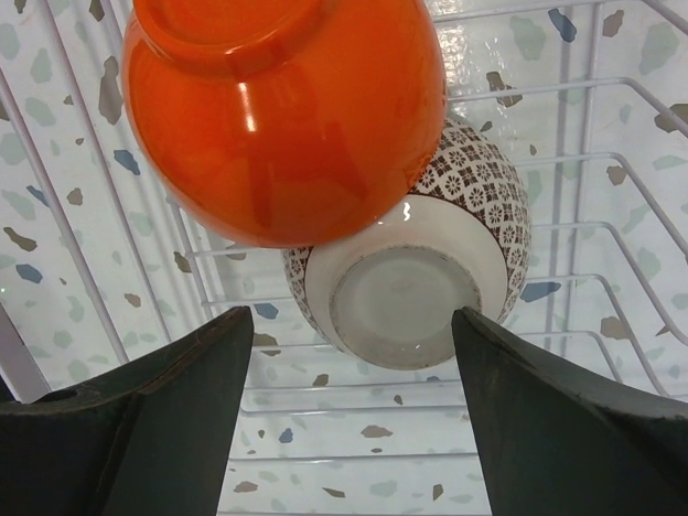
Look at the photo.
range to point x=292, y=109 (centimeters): 11.2
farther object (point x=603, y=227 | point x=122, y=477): point x=603, y=227
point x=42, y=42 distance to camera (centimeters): 20.7
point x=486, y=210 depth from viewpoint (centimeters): 14.9
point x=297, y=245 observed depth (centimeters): 14.6
